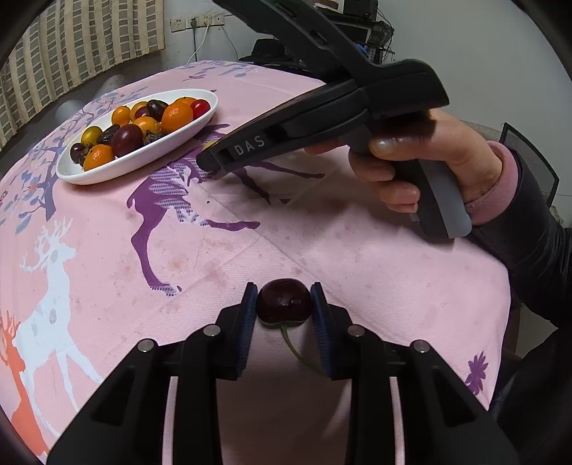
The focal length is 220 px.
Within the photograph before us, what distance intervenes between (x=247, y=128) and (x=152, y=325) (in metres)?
0.124

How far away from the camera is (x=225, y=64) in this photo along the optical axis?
1.637 ft

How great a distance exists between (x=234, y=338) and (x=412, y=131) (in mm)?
121

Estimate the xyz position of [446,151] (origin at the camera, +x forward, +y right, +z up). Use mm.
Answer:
(84, 83, 43)

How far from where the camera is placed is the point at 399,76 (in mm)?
60

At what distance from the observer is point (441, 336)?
0.333ft

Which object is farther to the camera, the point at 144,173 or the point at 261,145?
the point at 144,173

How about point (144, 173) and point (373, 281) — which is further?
point (144, 173)

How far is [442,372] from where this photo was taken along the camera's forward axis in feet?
0.163

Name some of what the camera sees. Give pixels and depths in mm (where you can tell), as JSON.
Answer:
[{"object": "pink cuff", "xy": [501, 186]}, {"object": "dark red cherry", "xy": [284, 302], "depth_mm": 107}, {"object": "white oval plate", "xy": [118, 168], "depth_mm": 161}]

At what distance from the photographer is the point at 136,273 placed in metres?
0.132

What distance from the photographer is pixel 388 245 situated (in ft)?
0.507

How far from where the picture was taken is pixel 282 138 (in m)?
0.088

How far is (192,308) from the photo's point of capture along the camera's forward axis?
121 mm

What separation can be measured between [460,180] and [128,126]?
30.5cm

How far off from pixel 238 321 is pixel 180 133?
19.0 cm

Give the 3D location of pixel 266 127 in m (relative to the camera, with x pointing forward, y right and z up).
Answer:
(0.086, -0.007, 0.046)

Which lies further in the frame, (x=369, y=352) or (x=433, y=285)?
(x=433, y=285)
